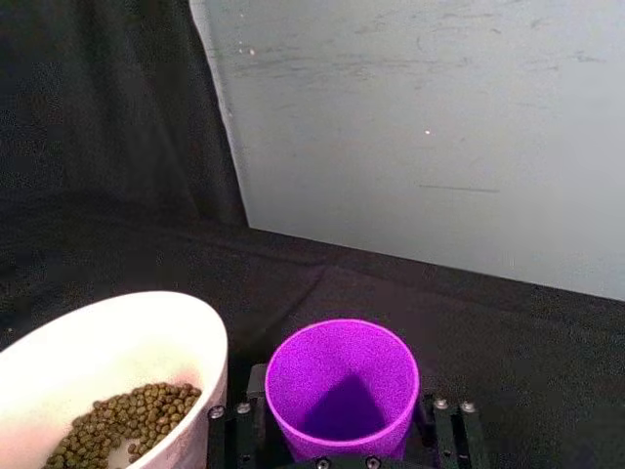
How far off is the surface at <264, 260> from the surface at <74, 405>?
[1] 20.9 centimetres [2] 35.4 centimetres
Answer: 1
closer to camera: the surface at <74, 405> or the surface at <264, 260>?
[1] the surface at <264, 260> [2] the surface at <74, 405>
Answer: 2
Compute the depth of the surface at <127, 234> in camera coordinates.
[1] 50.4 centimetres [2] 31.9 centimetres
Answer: 1
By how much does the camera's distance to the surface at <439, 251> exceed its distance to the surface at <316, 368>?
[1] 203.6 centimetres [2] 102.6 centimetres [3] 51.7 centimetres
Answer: 3
